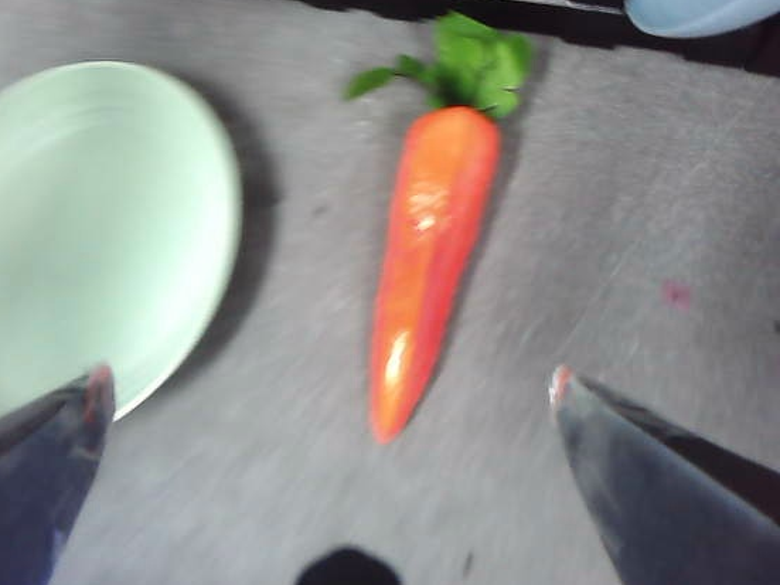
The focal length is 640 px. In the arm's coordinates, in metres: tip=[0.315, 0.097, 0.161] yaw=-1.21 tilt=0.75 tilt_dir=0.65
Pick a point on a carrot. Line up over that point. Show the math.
Carrot: pixel (431, 264)
Where the gripper would land: (422, 439)
Offset right in the picture: about 0.009 m
Offset up in the picture: about 0.066 m
Picture right, in the arm's axes = (cos(yaw), sin(yaw)) = (cos(-1.21), sin(-1.21)) = (0.353, -0.936)
Picture up, in the arm's axes = (-sin(yaw), cos(yaw)) = (0.936, 0.353)
Move = offset right * picture right + offset up * picture up = 0.009 * (0.353, -0.936) + 0.066 * (0.936, 0.353) = (0.065, 0.015) m
New position = tip + move = (0.315, 0.097) + (0.065, 0.015) = (0.380, 0.112) m
Length of the move = sqrt(0.065^2 + 0.015^2) = 0.067 m
Already lined up (within 0.02 m)? 0.067 >= 0.02, so no
